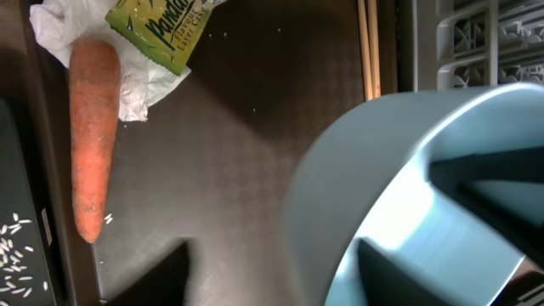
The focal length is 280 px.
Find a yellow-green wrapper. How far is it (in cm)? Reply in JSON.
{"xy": [161, 25], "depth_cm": 19.2}
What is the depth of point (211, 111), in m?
0.23
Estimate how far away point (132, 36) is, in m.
0.18
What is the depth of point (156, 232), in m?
0.22
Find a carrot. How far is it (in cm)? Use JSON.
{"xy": [95, 70], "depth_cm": 16.9}
